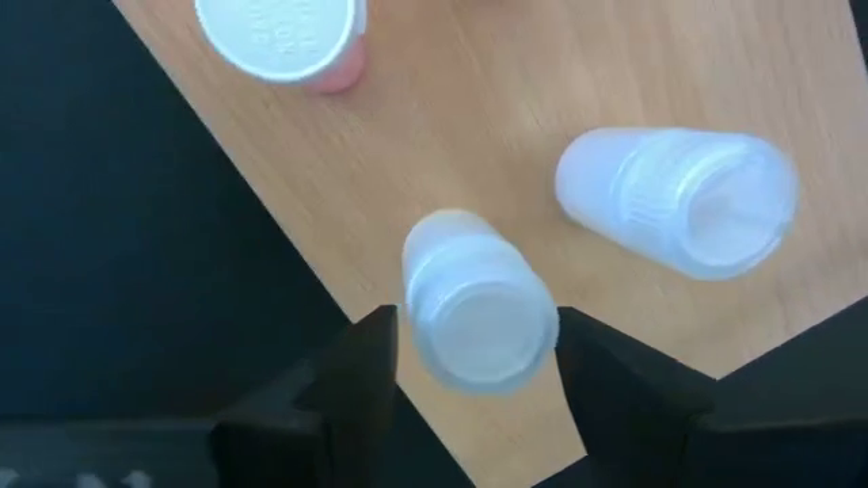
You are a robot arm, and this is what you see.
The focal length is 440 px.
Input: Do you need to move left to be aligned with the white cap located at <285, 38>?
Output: Yes
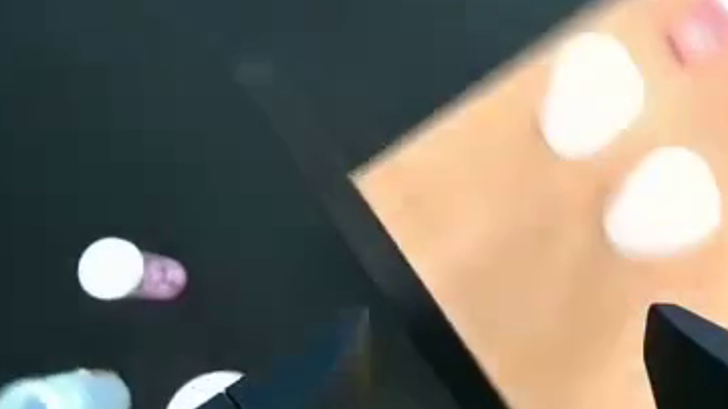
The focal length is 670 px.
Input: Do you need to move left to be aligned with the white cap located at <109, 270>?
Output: Yes
